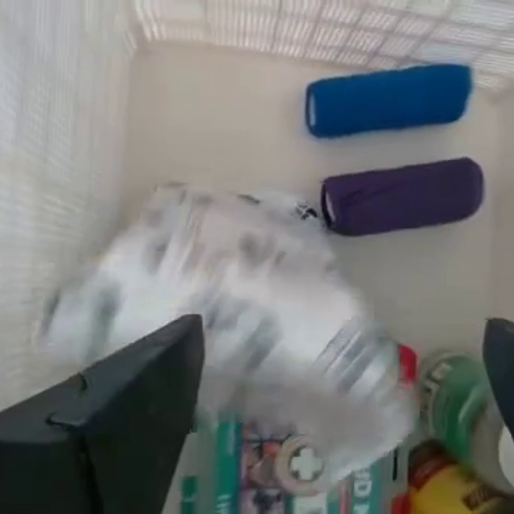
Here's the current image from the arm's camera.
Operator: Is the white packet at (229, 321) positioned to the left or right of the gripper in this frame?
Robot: Left.
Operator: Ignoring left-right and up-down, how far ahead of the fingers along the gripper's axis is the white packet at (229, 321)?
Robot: 0.060 m.
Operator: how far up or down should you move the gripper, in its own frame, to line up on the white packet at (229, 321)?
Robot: 0.026 m down.
